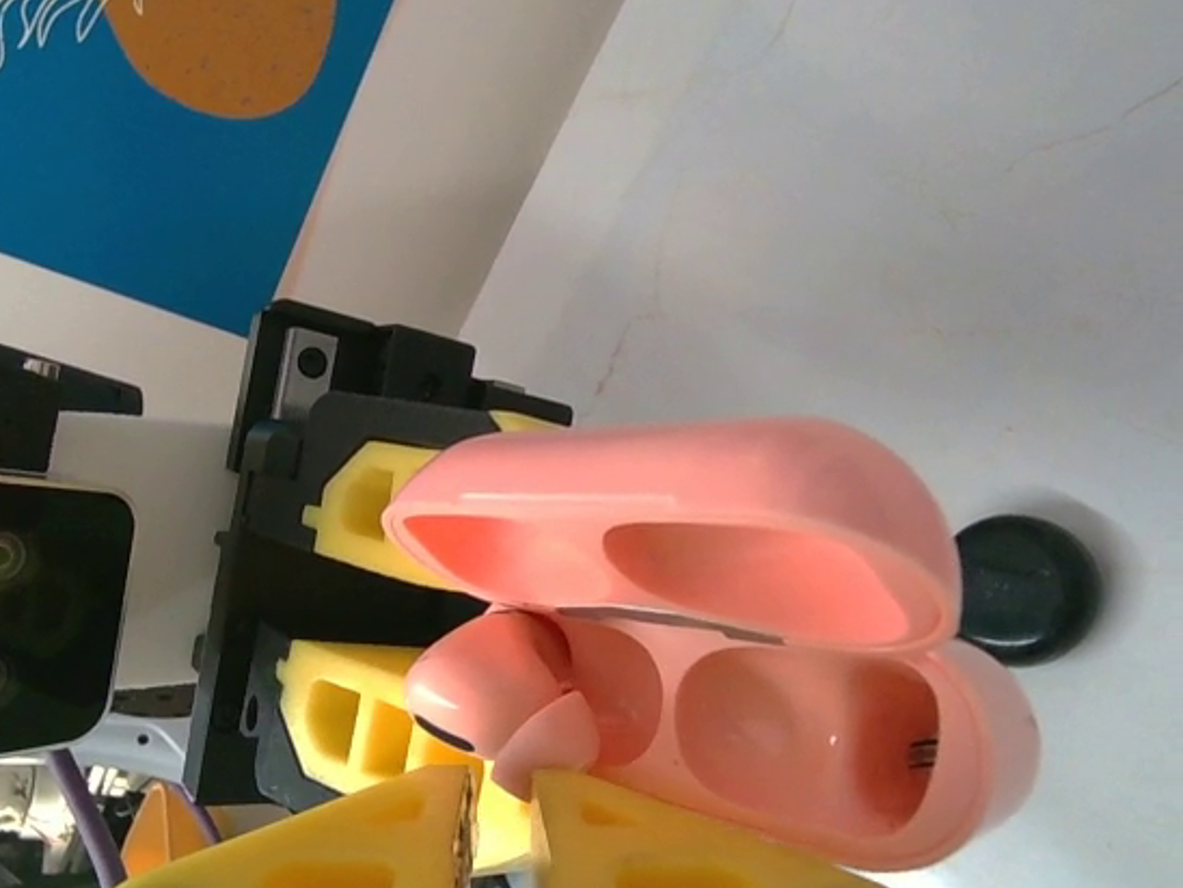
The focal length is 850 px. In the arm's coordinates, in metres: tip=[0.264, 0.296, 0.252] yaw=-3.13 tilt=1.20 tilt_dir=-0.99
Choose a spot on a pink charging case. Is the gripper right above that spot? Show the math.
Pink charging case: pixel (821, 750)
Going straight down, the gripper lands at: (502, 805)
Offset right in the image ≈ 0.031 m
Offset up in the image ≈ 0.004 m
Image right, in the arm's axes = (cos(yaw), sin(yaw)) = (cos(-3.13), sin(-3.13)) = (-1.000, -0.012)
Image up, in the arm's axes = (-sin(yaw), cos(yaw)) = (0.012, -1.000)
Move = offset right * image right + offset up * image up = 0.031 * (-1.000, -0.012) + 0.004 * (0.012, -1.000) = (-0.031, -0.004) m
New position = tip + move = (0.264, 0.296) + (-0.031, -0.004) = (0.233, 0.292) m
Distance to move = sqrt((-0.031)^2 + (-0.004)^2) = 0.031 m
Lined up (within 0.02 m)? 0.031 >= 0.02, so no
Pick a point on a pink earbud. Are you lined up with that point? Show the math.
Pink earbud: pixel (491, 679)
Going straight down, the gripper lands at: (502, 805)
Offset right in the image ≈ 0.005 m
Offset up in the image ≈ 0.012 m
Image right, in the arm's axes = (cos(yaw), sin(yaw)) = (cos(-3.13), sin(-3.13)) = (-1.000, -0.012)
Image up, in the arm's axes = (-sin(yaw), cos(yaw)) = (0.012, -1.000)
Move = offset right * image right + offset up * image up = 0.005 * (-1.000, -0.012) + 0.012 * (0.012, -1.000) = (-0.005, -0.012) m
New position = tip + move = (0.264, 0.296) + (-0.005, -0.012) = (0.259, 0.284) m
Distance to move = sqrt((-0.005)^2 + (-0.012)^2) = 0.013 m
Lined up (within 0.02 m)? 0.013 < 0.02, so yes
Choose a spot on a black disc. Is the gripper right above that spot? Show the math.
Black disc: pixel (1024, 588)
Going straight down, the gripper lands at: (502, 805)
Offset right in the image ≈ -0.024 m, ignoring height (the point only appears right of the landing spot because of the viewpoint)
Offset up in the image ≈ 0.078 m
Image right, in the arm's axes = (cos(yaw), sin(yaw)) = (cos(-3.13), sin(-3.13)) = (-1.000, -0.012)
Image up, in the arm's axes = (-sin(yaw), cos(yaw)) = (0.012, -1.000)
Move = offset right * image right + offset up * image up = -0.024 * (-1.000, -0.012) + 0.078 * (0.012, -1.000) = (0.025, -0.078) m
New position = tip + move = (0.264, 0.296) + (0.025, -0.078) = (0.289, 0.218) m
Distance to move = sqrt(0.025^2 + (-0.078)^2) = 0.082 m
Lined up (within 0.02 m)? 0.082 >= 0.02, so no
